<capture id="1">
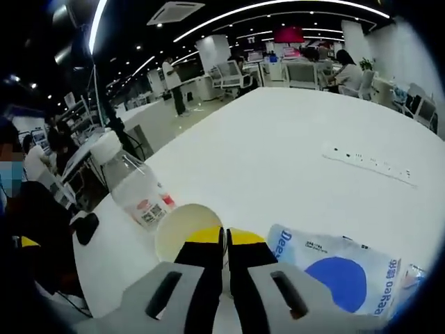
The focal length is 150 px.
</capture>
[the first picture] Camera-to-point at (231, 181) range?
0.276 m.
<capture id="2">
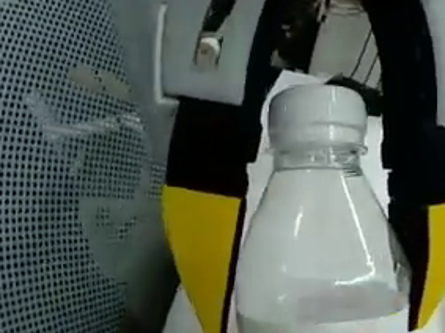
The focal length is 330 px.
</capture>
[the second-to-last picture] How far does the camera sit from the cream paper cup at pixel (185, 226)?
0.132 m.
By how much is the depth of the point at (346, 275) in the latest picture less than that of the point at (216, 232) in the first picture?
0.021 m.
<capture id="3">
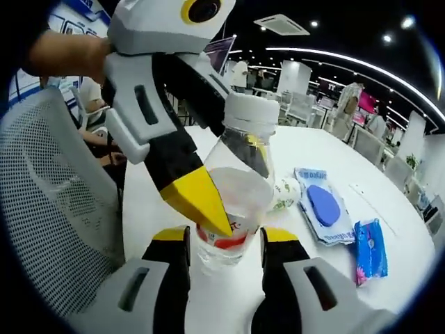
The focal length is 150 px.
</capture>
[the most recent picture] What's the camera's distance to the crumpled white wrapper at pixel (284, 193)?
0.200 m.
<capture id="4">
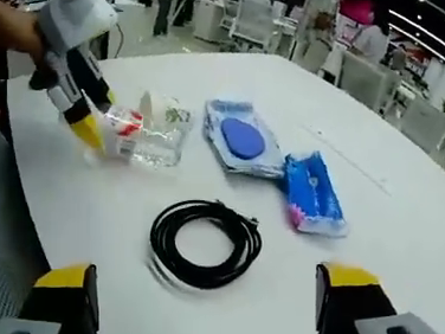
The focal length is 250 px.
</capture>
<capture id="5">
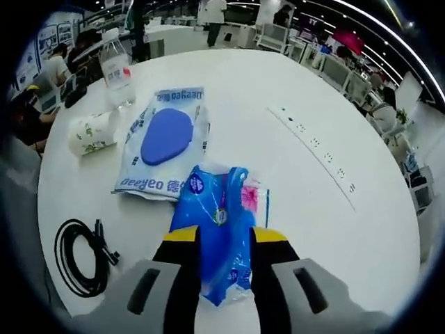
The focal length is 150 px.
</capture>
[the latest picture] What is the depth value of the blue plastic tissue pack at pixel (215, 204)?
0.144 m.
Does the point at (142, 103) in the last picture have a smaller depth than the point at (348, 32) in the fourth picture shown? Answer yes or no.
Yes.
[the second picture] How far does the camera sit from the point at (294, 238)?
0.083 m.
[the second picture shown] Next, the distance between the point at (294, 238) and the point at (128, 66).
0.165 m.
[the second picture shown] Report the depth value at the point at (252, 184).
0.284 m.
